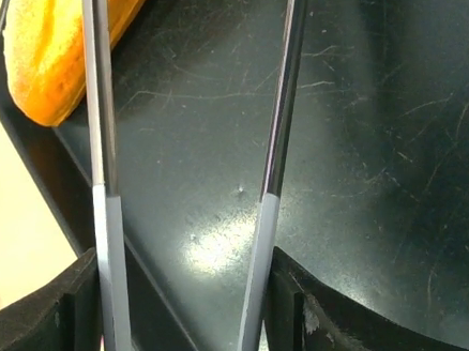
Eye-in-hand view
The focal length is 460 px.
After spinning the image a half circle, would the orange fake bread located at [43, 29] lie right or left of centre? Right
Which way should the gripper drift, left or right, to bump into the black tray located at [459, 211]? Right
